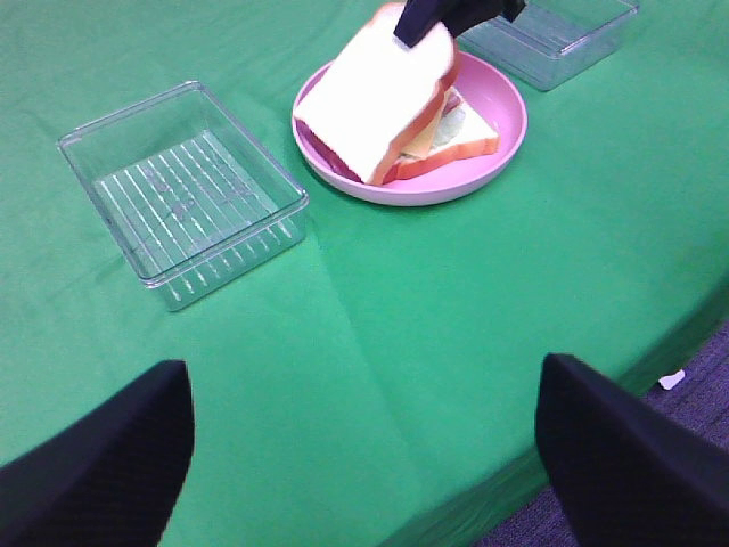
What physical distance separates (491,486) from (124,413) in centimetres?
32.1

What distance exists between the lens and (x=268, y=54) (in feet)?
2.065

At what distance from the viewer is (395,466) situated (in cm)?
34.8

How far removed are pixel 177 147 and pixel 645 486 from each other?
20.48 inches

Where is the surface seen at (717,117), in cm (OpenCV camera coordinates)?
(33.7, -12.4, 53.9)

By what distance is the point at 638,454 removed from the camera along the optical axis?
0.083 meters

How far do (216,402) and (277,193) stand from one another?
17.8cm

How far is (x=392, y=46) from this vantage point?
459 mm

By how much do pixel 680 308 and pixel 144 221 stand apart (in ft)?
1.402

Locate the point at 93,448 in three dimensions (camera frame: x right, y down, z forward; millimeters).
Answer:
(-39, 29, 83)

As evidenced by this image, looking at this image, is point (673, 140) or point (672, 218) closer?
point (672, 218)

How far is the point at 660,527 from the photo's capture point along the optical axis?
3.02 inches

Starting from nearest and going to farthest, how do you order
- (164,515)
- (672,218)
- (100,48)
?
(164,515)
(672,218)
(100,48)

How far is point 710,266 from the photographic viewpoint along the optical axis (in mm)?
435

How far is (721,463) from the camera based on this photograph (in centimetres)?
7.7

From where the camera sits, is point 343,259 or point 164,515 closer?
point 164,515

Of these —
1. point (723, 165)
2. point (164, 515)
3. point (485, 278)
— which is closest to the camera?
point (164, 515)

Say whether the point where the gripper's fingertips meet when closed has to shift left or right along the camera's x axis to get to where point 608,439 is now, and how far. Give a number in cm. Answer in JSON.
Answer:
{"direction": "right", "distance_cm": 4.0}

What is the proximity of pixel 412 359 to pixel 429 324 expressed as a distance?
3.1 centimetres

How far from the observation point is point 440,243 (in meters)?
0.456

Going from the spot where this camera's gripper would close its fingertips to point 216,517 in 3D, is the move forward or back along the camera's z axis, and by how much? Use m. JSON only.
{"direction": "forward", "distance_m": 0.212}

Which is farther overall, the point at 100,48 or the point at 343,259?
the point at 100,48

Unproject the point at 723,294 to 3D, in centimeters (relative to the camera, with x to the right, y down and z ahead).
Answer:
(28.4, 3.6, 44.5)

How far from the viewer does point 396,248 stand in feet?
1.485

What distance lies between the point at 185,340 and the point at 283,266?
9.2 cm

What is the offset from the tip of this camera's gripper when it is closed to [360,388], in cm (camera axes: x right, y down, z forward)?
(-0.1, 6.3, 26.0)

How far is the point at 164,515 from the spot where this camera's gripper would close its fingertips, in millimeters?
44
